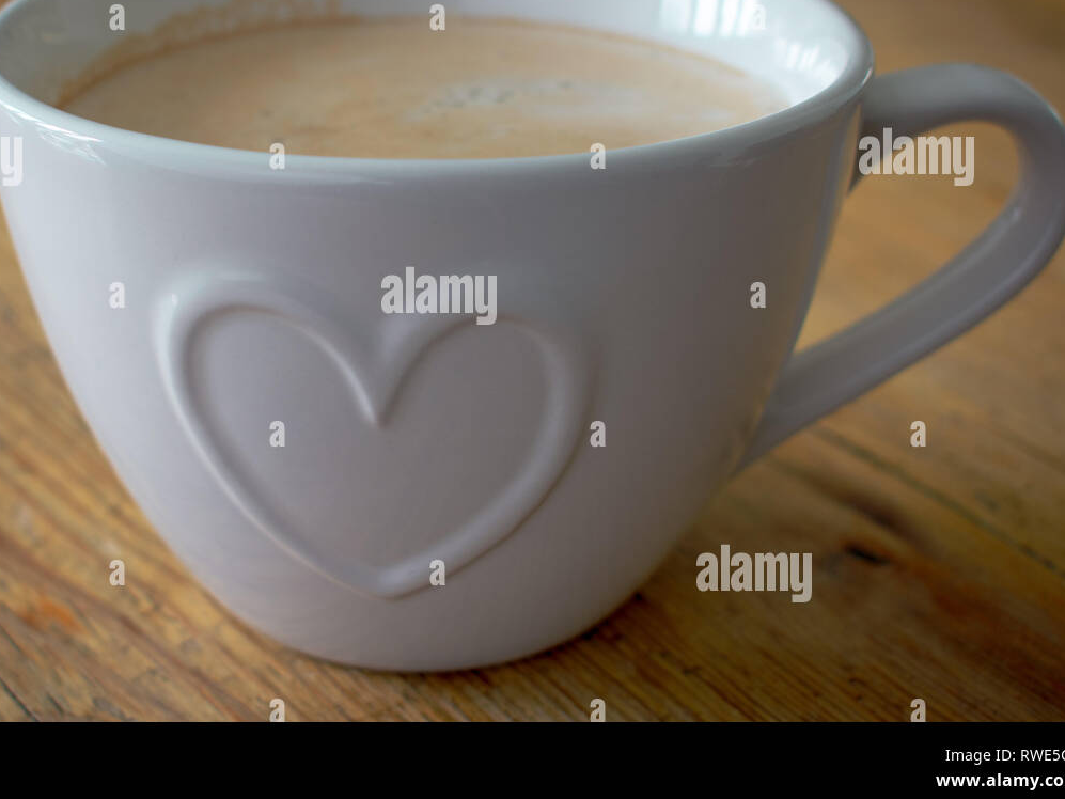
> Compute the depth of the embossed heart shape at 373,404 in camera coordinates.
about 9.0 in
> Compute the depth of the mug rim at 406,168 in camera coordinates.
about 8.5 in
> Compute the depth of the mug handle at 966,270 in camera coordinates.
about 10.9 in
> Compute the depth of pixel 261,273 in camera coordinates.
about 8.8 in
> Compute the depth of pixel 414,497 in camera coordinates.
about 9.4 in
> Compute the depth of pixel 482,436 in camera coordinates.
about 9.2 in
